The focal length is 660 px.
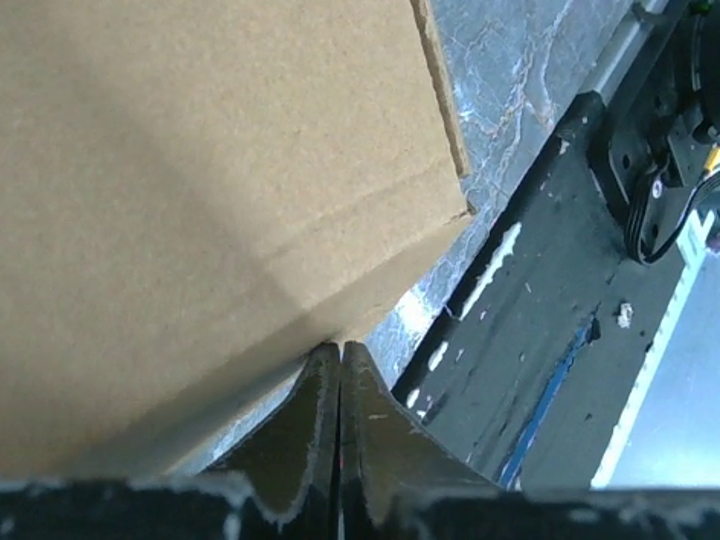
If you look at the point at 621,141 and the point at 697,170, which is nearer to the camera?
the point at 621,141

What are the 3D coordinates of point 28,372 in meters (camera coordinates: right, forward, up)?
(-0.068, 0.134, -0.021)

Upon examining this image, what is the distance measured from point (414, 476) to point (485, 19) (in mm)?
186

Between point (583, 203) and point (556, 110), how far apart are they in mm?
41

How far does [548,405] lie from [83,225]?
18.3 cm

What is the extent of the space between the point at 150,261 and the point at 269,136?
0.045 m

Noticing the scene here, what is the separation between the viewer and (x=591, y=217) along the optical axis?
0.898ft

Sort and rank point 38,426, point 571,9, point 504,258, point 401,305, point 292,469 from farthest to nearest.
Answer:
point 571,9 > point 504,258 > point 401,305 > point 38,426 > point 292,469

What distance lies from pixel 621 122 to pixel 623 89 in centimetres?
2.0

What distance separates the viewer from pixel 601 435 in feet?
0.919

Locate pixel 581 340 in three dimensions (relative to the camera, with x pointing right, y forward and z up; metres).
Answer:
(0.089, 0.267, -0.029)

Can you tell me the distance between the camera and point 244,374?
166 mm

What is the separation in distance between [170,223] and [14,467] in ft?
0.200

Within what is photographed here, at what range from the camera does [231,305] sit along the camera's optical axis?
0.163 metres

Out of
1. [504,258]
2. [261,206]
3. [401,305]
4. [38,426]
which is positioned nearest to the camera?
[38,426]

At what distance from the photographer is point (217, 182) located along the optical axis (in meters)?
0.160

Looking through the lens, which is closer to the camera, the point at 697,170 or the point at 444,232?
the point at 444,232

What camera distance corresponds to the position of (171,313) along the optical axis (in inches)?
6.03

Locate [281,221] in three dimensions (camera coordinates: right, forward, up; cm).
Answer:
(-2.1, 17.2, 1.3)

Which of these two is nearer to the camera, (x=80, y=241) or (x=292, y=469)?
(x=292, y=469)

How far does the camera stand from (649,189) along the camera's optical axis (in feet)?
0.918

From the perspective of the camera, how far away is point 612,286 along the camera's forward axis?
0.281 meters

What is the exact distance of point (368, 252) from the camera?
0.192 metres
